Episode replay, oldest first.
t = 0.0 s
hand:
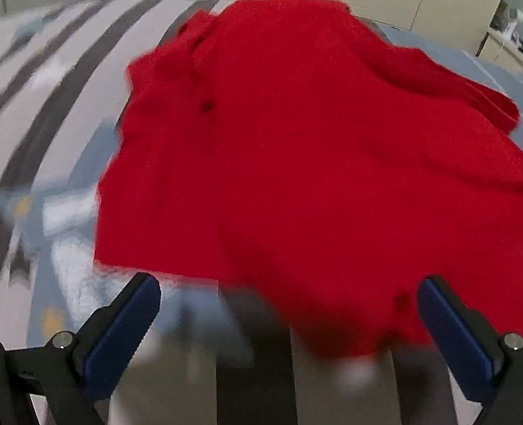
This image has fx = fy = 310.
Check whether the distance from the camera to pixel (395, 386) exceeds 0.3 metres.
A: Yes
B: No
B
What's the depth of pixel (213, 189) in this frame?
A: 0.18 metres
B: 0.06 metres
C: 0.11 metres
A
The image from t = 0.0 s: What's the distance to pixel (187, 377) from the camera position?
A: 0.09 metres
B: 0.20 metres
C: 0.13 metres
C
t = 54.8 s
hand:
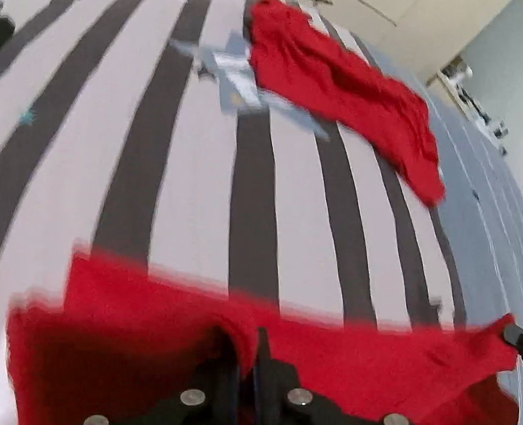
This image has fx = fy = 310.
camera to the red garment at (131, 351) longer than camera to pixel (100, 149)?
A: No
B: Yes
A
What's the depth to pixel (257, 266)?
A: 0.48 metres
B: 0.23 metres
B
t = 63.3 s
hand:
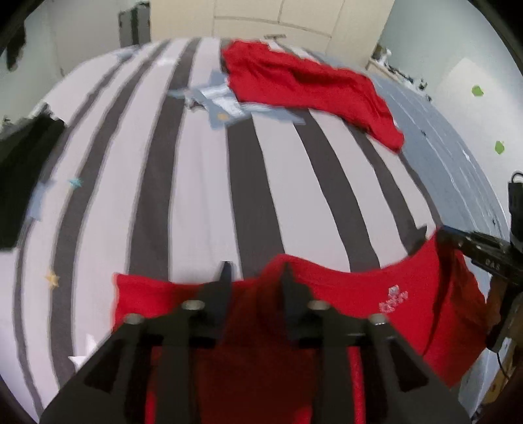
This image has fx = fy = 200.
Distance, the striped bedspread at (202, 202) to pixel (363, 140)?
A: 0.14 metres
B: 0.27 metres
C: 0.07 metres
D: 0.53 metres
B
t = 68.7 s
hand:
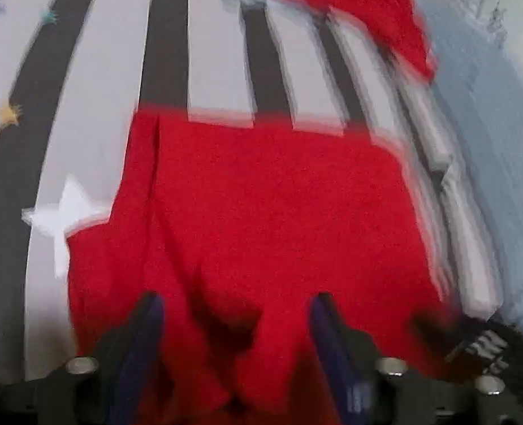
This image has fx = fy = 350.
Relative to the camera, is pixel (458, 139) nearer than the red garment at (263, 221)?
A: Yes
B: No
B
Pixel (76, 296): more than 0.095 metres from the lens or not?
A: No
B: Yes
B
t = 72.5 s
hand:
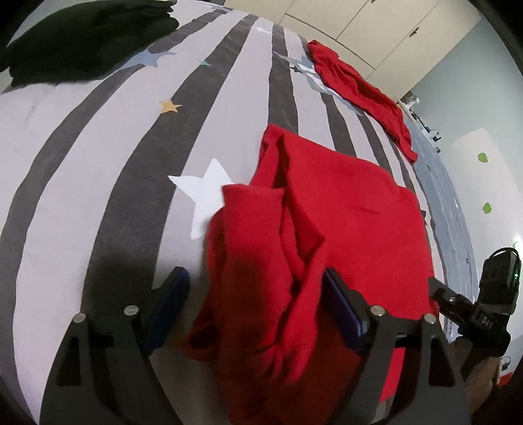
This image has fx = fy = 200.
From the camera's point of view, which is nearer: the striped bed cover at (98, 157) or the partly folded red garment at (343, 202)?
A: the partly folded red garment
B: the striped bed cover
B
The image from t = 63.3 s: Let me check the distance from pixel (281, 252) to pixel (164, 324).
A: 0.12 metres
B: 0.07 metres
A
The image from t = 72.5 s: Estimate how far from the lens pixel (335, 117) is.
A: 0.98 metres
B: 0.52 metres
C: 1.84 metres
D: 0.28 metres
D
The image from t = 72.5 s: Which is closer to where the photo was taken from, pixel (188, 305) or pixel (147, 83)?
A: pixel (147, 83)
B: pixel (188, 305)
B
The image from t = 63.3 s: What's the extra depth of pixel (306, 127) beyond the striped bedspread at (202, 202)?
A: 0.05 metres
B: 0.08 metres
B
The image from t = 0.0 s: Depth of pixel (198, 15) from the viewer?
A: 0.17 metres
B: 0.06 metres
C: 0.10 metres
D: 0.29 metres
D
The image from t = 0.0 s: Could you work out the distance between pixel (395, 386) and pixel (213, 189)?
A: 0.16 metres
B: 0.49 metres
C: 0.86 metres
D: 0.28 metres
A
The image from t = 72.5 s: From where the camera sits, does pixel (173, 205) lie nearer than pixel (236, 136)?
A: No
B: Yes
B
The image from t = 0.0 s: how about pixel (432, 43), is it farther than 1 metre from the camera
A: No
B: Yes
A
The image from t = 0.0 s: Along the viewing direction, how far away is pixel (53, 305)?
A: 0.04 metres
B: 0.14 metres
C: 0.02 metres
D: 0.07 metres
B
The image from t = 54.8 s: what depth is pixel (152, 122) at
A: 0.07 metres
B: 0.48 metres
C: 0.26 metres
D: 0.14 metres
C
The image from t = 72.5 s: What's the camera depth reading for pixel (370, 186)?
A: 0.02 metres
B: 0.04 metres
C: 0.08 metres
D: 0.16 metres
D
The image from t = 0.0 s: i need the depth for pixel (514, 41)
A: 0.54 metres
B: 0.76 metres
B
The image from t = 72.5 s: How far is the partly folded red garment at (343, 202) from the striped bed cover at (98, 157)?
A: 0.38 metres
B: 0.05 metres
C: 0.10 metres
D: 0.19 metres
D
